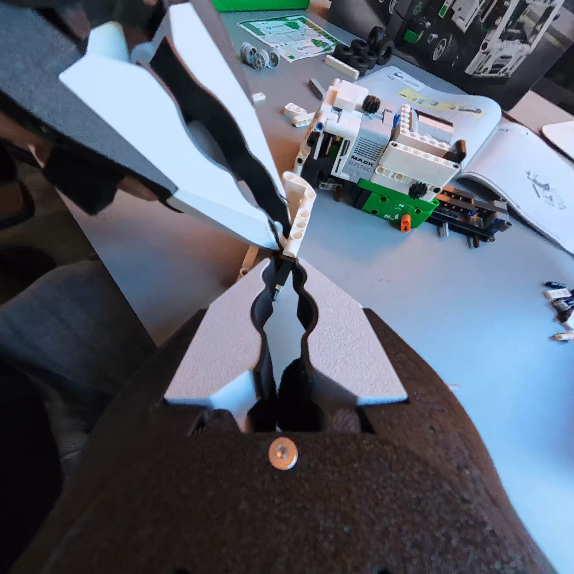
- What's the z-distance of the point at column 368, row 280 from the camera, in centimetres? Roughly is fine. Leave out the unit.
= 20
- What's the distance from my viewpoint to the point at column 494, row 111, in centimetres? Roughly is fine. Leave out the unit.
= 33
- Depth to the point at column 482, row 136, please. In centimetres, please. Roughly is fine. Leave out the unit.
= 31
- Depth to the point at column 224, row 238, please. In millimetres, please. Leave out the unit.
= 190
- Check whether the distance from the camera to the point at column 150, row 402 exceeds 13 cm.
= No.
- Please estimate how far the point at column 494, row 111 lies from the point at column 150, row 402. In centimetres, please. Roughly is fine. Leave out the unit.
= 50
